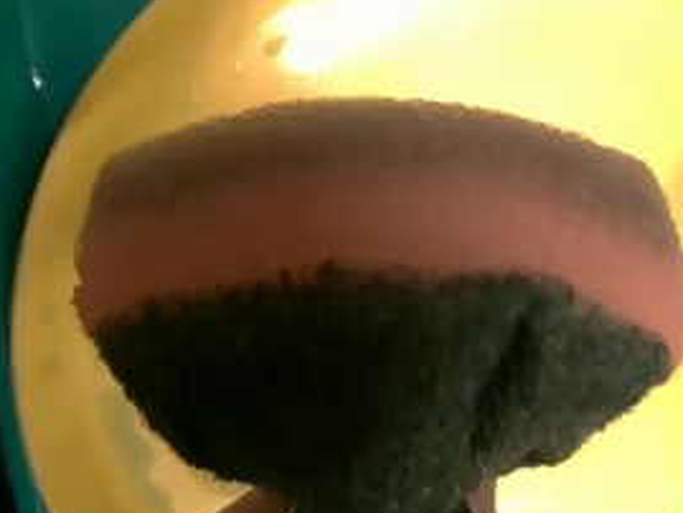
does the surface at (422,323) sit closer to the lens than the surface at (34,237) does Yes
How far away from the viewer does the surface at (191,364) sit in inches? 2.8
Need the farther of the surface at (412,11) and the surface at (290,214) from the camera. surface at (412,11)
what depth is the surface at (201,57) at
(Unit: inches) 6.4
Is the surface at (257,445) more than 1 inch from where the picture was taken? Yes
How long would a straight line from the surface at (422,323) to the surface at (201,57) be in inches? 4.3
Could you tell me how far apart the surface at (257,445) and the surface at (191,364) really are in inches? 0.4
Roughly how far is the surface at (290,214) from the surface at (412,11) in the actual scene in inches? 4.3
